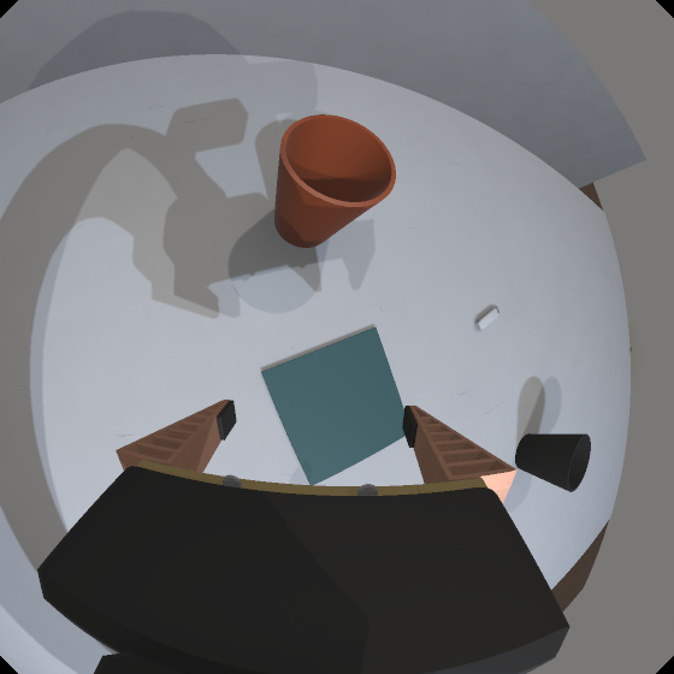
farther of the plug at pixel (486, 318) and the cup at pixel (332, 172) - the plug
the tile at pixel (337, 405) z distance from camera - 0.21 metres
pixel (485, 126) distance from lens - 0.34 metres
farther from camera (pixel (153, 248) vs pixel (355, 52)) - pixel (355, 52)
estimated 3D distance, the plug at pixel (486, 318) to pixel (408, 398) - 0.12 metres
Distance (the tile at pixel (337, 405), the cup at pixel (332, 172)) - 0.17 metres
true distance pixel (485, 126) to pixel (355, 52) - 0.24 metres
